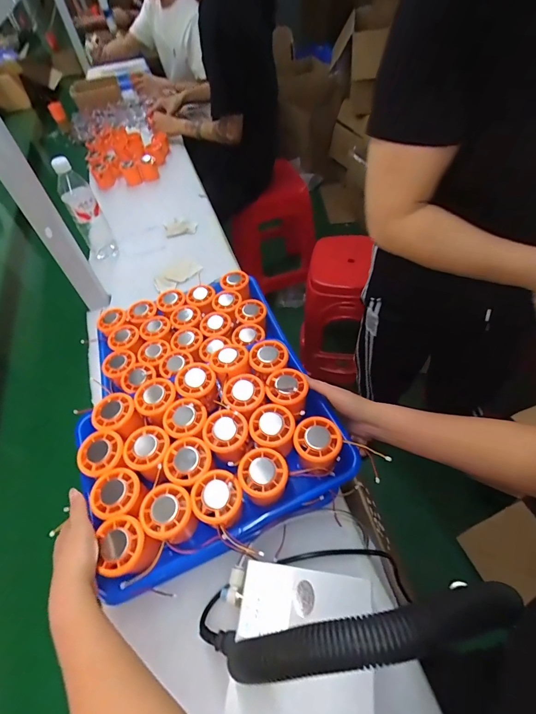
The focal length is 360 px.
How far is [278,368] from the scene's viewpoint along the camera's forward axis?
0.51 m

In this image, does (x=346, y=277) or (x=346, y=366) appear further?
(x=346, y=366)

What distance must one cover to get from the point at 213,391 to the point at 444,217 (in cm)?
38.5

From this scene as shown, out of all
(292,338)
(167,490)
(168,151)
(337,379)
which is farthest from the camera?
(292,338)

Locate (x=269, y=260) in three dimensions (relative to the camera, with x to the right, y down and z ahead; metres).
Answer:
(0.007, -0.446, 1.676)

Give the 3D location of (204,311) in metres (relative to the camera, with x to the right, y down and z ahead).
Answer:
(-0.119, -0.085, 0.674)

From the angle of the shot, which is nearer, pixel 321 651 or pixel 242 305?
pixel 321 651

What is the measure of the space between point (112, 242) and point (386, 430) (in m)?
0.79

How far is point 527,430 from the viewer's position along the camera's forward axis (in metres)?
0.38

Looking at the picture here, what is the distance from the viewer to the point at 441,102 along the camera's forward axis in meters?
0.33

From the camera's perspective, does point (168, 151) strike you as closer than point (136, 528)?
No

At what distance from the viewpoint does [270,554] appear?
1.440 ft

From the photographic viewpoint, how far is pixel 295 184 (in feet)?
4.56

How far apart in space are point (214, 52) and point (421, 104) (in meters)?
0.87

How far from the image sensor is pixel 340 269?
3.972ft

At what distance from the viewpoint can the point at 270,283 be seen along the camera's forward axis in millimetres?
1714

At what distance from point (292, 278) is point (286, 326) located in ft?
0.77

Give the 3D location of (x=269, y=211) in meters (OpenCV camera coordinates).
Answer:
(0.007, -0.594, 1.471)

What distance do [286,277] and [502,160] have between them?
1224mm

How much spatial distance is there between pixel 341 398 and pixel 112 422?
30.0cm

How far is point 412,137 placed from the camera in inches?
16.62

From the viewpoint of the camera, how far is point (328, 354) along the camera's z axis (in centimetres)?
132.1

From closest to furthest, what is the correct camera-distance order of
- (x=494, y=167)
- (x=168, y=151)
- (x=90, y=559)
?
(x=90, y=559)
(x=494, y=167)
(x=168, y=151)
